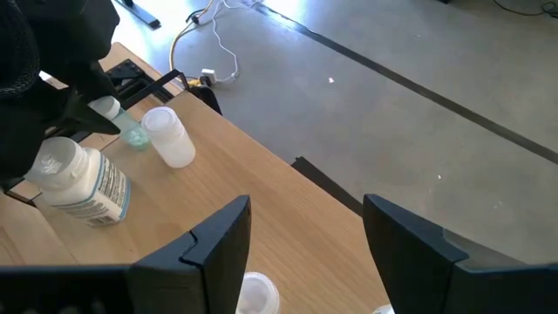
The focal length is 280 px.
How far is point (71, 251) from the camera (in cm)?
25.2
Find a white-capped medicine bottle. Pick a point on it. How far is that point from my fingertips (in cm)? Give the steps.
Where the fingertips would meet: pixel (311, 205), depth ≈ 10.9 cm
White-capped medicine bottle: pixel (84, 186), depth ≈ 21.8 cm
Forward = object depth - fingertip depth = 21.8 - 10.9 = 10.9 cm
Right of the fingertips ≈ -16.7 cm
Down from the fingertips ≈ 0.4 cm
Total distance = √(forward² + right² + down²) = √(10.9² + (-16.7)² + 0.4²) = 19.9 cm
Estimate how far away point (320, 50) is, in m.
1.896
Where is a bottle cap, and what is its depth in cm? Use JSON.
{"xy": [105, 105], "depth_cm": 26.9}
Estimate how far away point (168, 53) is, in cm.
191.4
